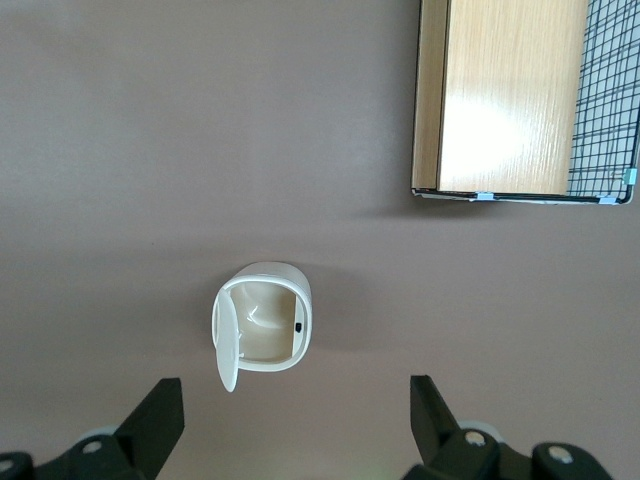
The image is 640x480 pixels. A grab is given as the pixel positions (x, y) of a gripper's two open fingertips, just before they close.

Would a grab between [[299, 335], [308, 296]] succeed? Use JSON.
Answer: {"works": false, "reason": "too_narrow"}

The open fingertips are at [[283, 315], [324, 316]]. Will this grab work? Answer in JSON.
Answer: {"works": true}

